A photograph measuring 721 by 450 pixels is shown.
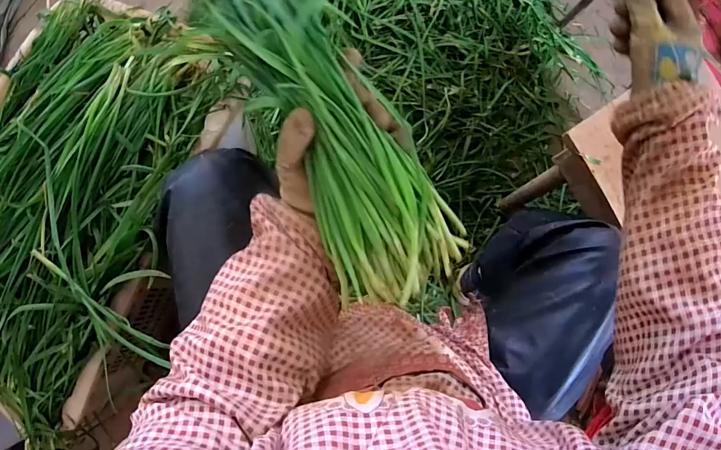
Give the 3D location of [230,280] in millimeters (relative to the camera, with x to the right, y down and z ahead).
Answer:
(-111, 47, 334)

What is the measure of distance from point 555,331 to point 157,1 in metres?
1.210

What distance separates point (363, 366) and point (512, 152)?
705 millimetres

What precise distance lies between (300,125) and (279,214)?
0.082 m

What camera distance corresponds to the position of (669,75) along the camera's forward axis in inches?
8.33

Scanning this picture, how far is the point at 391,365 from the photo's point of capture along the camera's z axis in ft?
1.180

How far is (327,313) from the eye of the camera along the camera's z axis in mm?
361

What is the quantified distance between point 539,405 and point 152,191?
0.507m

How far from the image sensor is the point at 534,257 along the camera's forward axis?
479 mm

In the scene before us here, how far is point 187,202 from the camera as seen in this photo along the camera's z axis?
15.18 inches

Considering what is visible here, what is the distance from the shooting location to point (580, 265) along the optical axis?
43.6 centimetres

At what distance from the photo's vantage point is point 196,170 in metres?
0.399

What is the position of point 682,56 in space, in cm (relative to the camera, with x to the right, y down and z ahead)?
(23.4, -11.9, 20.5)

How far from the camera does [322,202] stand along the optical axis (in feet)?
1.022

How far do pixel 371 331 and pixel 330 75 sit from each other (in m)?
0.265

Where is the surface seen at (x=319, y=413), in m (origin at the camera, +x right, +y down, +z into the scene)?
(-0.027, 0.130, 0.260)

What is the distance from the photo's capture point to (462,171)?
0.833 metres
